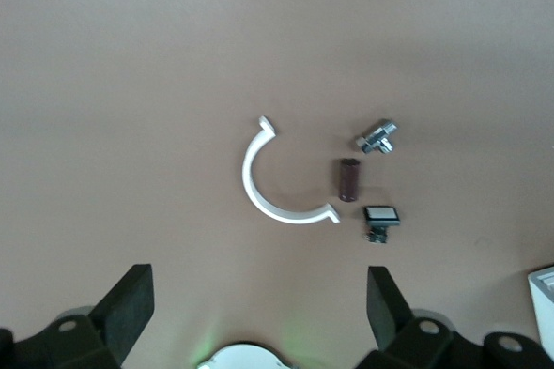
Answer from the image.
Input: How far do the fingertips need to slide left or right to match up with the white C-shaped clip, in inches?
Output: right: 2.9
